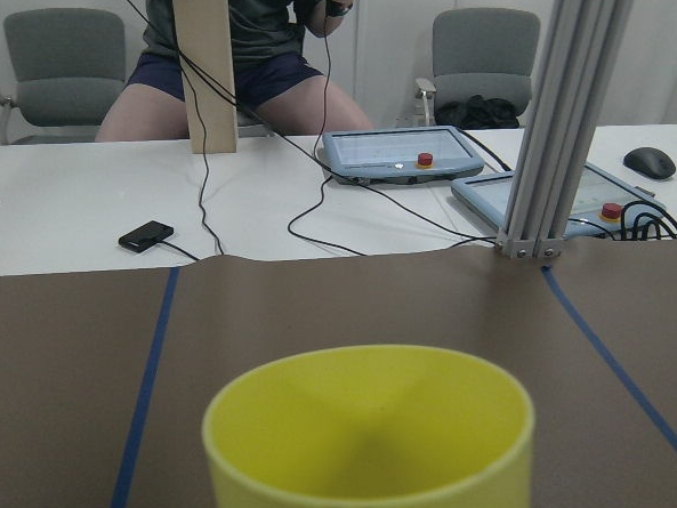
1. In three-dimensional space, how far apart are the spot at (276, 443) and the spot at (526, 327)? Report lengths in m. No need to be exact.
0.41
2. Would you say the spot at (64, 95) sits under 1 m away from the camera? Reply YES or NO.
NO
3. The spot at (29, 408) — depth? Report lengths in m. No need to be exact.
0.41
4. How far away from the viewer does the spot at (276, 443) sit? Report lengths in m. No need to be exact.
0.15
5. Let me know whether the spot at (313, 77) is farther from the camera than 0.7 m. Reply YES or NO.
YES
6. What's the distance from my viewpoint to the spot at (113, 390)? Report lengths in m. No need to be exact.
0.42
